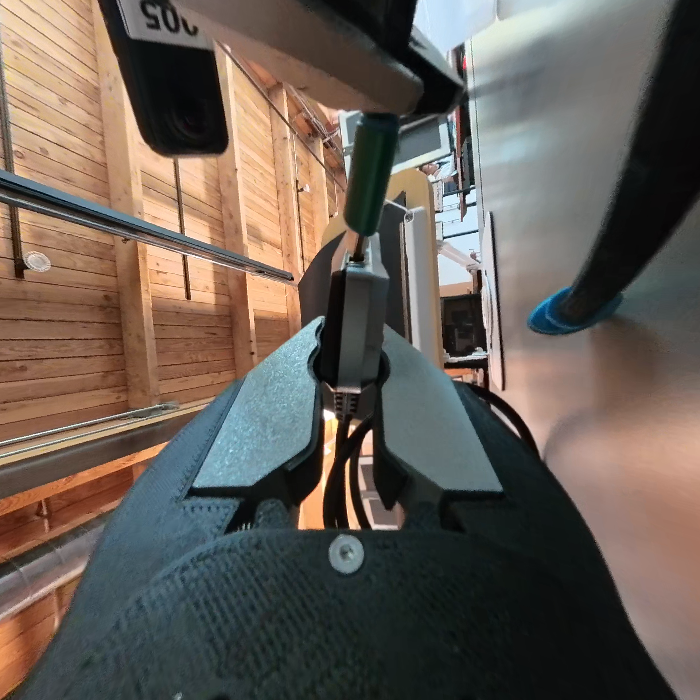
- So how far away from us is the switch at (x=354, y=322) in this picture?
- 3.4 inches
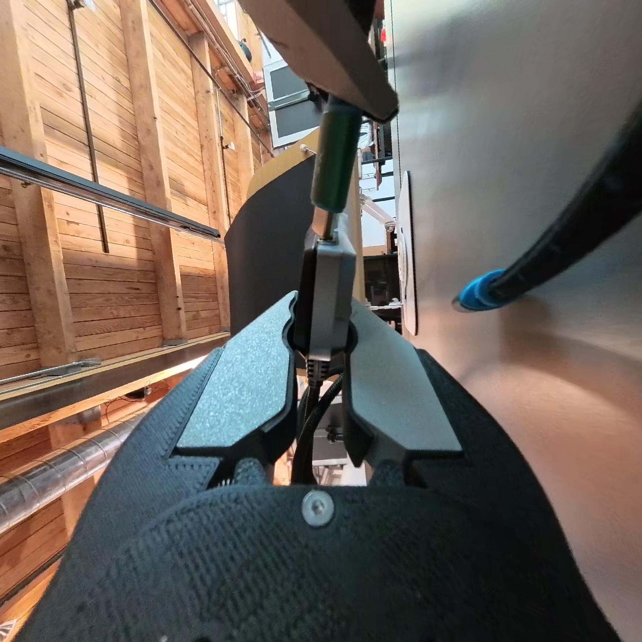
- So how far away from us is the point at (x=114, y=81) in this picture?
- 115.6 inches
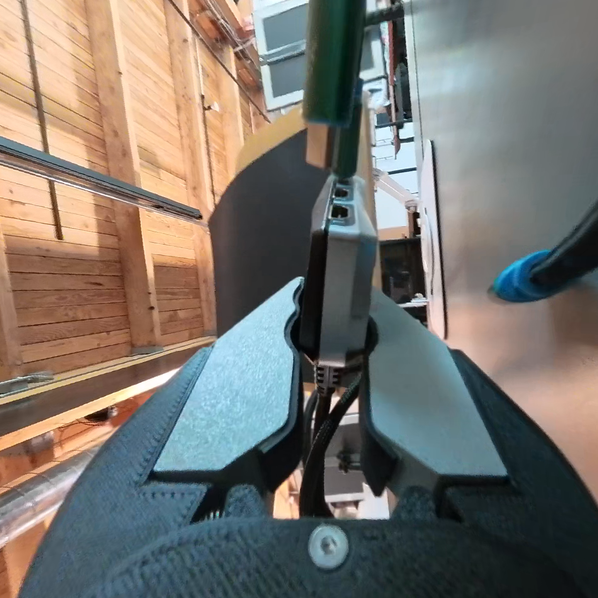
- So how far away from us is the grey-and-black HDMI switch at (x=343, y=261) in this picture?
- 3.2 inches
